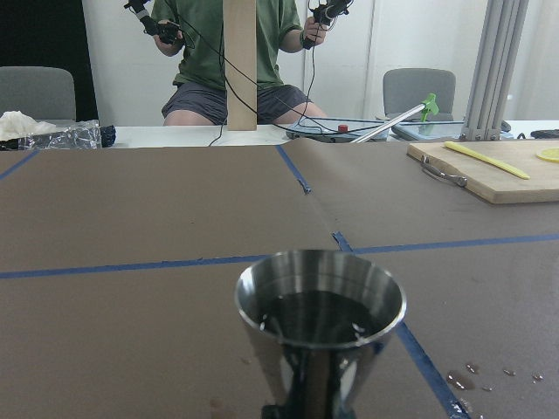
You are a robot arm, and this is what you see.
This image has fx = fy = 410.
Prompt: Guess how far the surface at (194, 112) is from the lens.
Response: 1458 millimetres.

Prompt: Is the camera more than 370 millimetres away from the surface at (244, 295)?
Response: No.

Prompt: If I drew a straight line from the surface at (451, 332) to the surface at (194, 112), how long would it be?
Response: 1330 millimetres.

